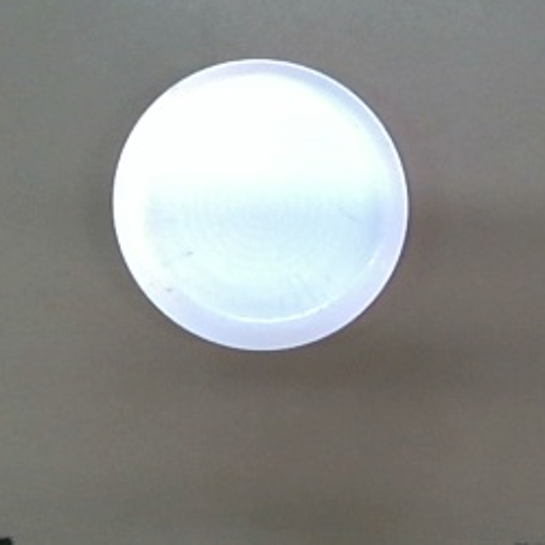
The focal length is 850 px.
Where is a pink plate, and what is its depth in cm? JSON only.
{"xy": [259, 204], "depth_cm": 54.7}
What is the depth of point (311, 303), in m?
0.559
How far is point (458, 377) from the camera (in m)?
0.575
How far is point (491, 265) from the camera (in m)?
0.557
